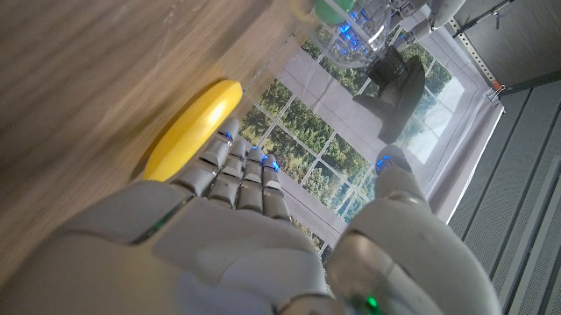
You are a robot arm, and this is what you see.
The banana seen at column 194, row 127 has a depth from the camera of 8.0 inches.
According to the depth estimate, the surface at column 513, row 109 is 60.1 inches from the camera.
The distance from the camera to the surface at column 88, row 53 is 3.3 inches.
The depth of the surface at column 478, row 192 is 52.1 inches.
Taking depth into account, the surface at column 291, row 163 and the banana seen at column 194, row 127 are 19.7 inches apart.
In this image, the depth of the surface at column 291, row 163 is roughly 27.0 inches.
